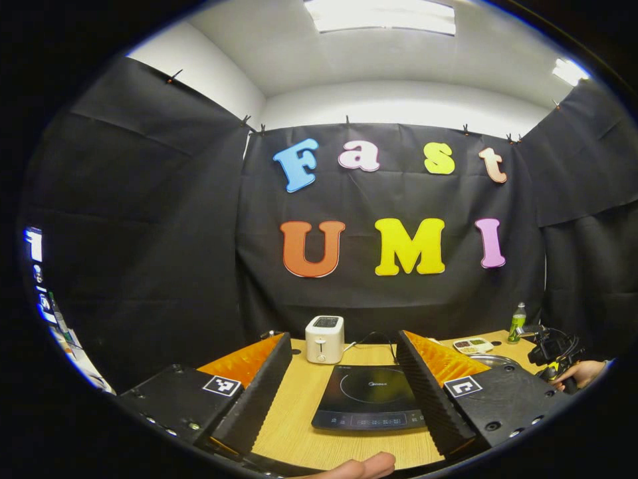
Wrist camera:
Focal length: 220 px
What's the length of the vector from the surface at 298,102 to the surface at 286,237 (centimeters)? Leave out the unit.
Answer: 178.1
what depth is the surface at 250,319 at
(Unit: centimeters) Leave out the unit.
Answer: 103.4
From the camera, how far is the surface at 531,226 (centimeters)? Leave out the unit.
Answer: 80.8
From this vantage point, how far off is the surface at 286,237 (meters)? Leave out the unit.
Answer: 1.076
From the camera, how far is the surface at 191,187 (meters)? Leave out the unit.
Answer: 0.828
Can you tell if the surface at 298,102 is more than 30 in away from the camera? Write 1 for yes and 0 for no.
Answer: 1
